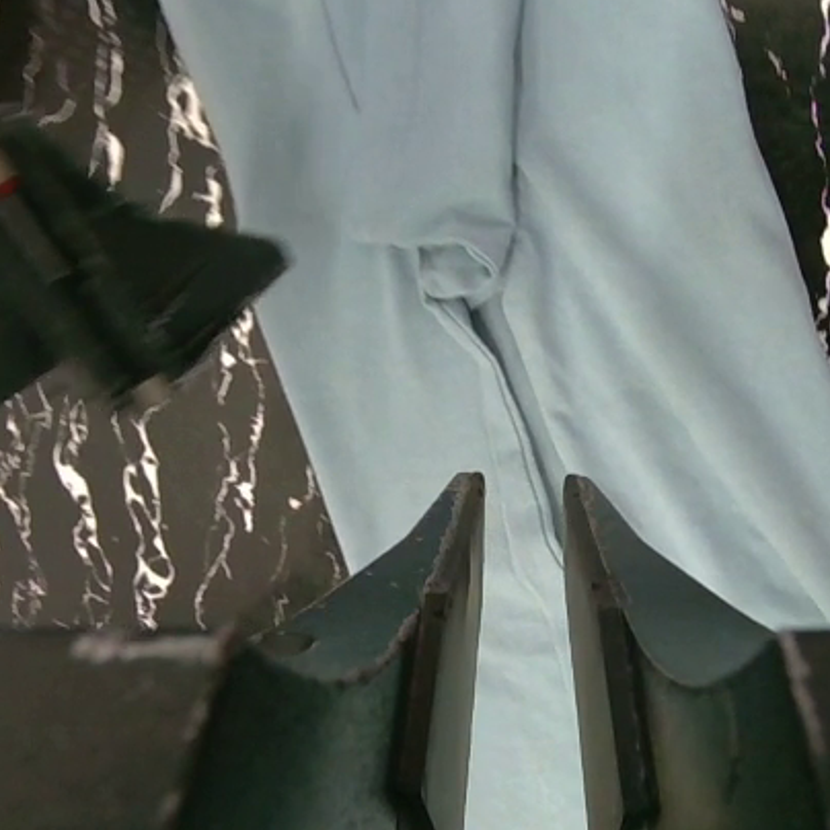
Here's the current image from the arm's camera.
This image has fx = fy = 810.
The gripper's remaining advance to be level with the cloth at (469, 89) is 10 in.
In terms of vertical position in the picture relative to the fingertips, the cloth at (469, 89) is further up.
